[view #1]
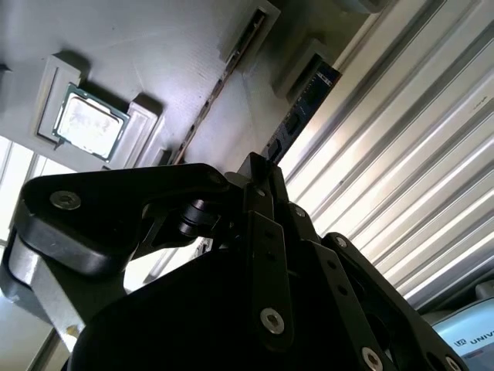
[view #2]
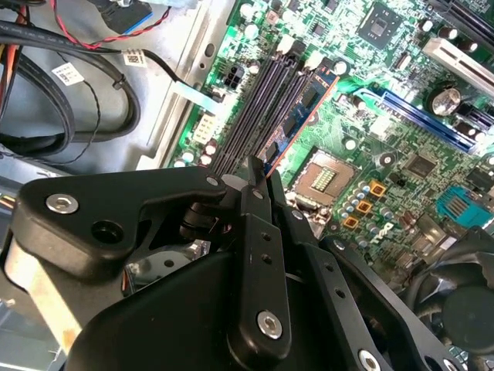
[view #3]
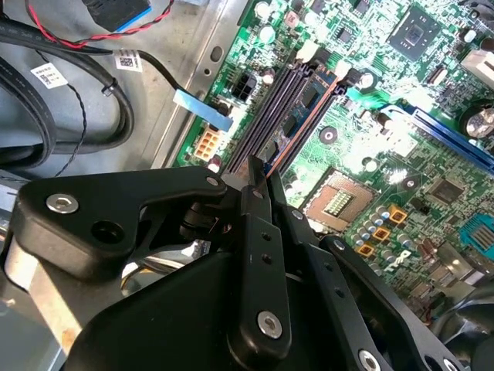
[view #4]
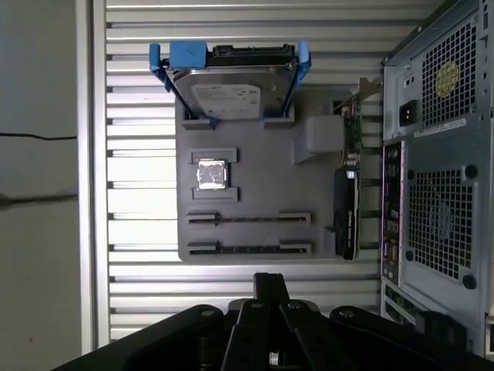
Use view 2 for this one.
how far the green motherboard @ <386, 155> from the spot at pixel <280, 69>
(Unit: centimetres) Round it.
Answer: Estimated: 11cm.
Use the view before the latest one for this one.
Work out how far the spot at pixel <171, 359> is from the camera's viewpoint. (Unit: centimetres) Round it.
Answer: Depth: 5cm.
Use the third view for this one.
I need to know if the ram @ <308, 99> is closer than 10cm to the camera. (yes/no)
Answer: no
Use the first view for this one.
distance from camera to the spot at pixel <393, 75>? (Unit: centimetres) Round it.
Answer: It's roughly 19cm from the lens.
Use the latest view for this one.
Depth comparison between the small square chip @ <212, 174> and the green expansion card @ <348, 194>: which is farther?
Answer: The small square chip.
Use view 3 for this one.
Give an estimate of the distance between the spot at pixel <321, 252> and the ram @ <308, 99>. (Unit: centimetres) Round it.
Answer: That's roughly 11cm.
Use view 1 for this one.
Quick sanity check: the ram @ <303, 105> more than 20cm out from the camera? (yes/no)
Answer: no
